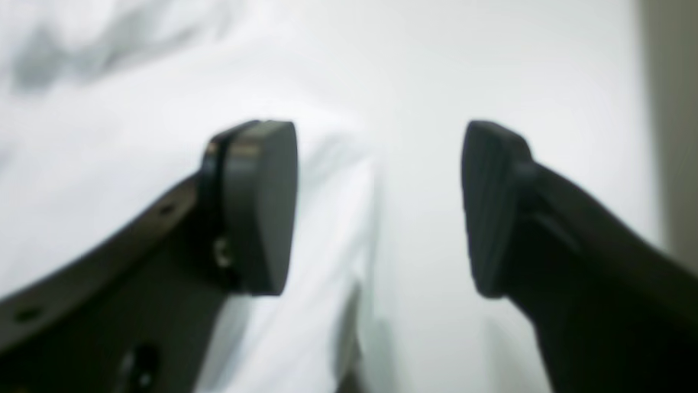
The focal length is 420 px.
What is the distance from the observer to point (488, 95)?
0.734 feet

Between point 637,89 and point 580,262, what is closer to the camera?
point 580,262

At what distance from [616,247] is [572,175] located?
0.162 metres

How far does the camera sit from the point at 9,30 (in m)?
0.282

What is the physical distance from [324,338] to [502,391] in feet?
0.278

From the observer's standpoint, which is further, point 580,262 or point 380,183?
point 380,183

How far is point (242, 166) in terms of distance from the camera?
0.278 ft

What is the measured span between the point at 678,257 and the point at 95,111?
1.068 ft

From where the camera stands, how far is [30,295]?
0.203 feet

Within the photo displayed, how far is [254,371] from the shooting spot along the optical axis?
0.208m

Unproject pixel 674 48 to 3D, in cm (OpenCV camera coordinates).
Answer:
(18.0, -8.1, 21.4)

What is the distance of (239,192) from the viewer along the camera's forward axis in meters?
0.085

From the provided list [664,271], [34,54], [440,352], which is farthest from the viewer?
[34,54]

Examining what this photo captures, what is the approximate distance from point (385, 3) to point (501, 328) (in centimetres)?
19.3

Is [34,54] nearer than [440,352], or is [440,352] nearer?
[440,352]

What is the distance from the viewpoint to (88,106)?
0.851ft

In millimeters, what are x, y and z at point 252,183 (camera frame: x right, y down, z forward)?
(-19, -3, 85)

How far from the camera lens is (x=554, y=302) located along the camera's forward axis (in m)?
0.073

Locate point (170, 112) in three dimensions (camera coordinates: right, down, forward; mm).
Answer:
(-104, -50, 251)

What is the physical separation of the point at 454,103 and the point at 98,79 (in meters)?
0.217

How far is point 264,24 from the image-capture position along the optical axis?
0.841 ft

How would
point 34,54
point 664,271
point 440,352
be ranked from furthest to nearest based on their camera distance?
point 34,54, point 440,352, point 664,271

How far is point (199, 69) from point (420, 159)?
14.4 centimetres
